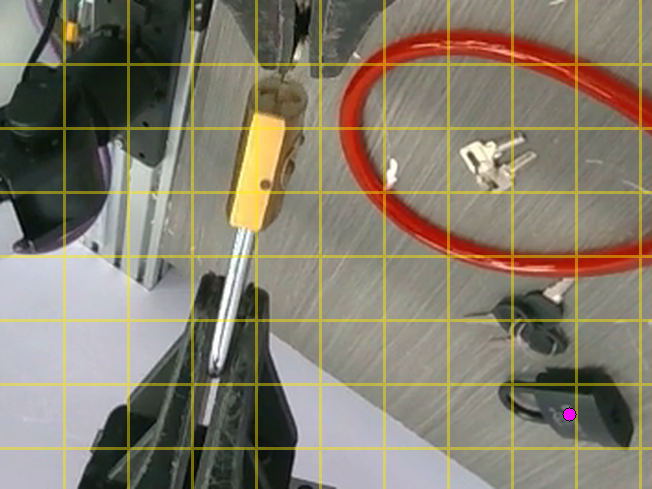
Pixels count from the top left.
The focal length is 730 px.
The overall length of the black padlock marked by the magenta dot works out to 3 inches.
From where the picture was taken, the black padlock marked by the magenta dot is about 19 inches away.
